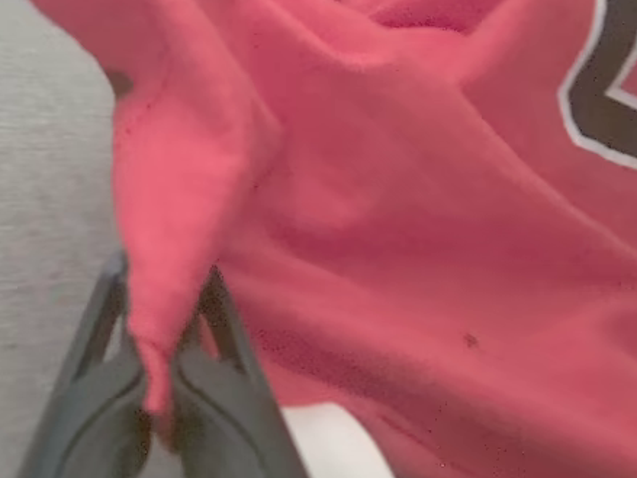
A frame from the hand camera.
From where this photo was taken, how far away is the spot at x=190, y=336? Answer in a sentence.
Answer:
It's about 8.9 centimetres away.
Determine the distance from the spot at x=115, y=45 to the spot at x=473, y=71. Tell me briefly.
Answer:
Around 7.3 centimetres, point to point.
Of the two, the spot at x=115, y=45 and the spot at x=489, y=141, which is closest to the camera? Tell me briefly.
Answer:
Looks like the spot at x=115, y=45.
